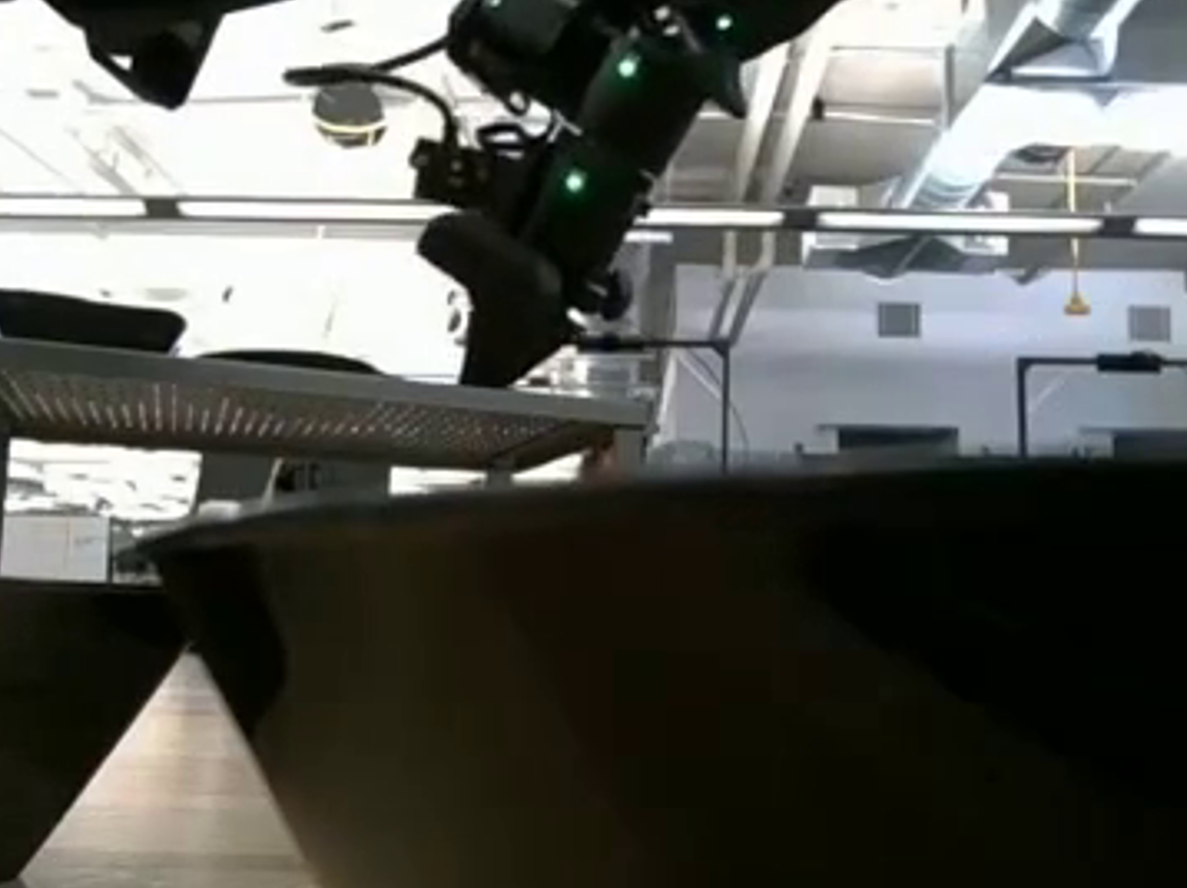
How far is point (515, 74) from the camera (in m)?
0.55
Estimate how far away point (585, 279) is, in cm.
54.2
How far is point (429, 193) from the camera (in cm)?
55.3
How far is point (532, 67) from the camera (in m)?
0.54
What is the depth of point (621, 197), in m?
0.53
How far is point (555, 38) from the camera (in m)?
0.53
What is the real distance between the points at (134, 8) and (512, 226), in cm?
24.9
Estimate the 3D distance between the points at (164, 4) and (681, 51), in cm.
27.3
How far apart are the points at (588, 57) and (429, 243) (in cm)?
14.7
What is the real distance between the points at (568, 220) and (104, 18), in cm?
25.0
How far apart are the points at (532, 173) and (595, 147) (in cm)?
3.8
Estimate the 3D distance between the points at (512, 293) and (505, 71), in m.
0.15
